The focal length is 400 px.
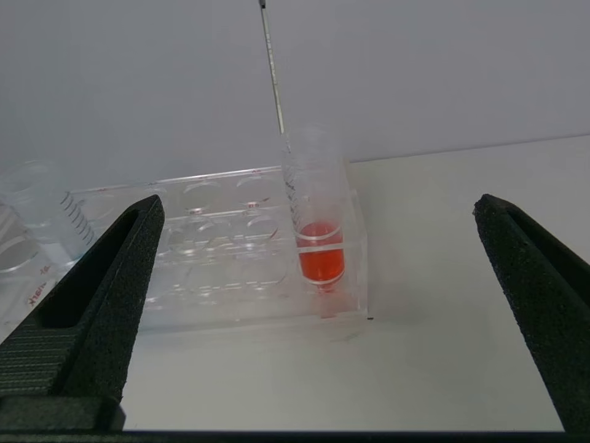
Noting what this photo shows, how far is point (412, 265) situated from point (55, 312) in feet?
0.87

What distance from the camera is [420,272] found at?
0.30m

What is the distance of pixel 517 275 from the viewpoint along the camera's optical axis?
98mm

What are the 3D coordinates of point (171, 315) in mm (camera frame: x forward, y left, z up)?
(286, 89, -68)

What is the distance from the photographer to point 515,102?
377 mm

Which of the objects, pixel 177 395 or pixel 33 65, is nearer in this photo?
pixel 177 395

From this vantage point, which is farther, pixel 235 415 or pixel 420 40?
pixel 420 40

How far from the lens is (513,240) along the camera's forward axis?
9.9 cm

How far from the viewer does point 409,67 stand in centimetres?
34.8

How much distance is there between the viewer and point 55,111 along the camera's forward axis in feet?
1.17

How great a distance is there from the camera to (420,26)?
1.069 ft

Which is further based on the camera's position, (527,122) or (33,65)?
(527,122)

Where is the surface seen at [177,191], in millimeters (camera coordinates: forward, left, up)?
(385, 115, 29)

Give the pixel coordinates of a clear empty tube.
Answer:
(45, 207)

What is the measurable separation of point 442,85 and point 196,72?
22.0 cm

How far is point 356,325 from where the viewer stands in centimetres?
26.9

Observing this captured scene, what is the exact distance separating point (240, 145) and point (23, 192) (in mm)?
213

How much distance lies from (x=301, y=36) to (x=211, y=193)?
0.16 meters
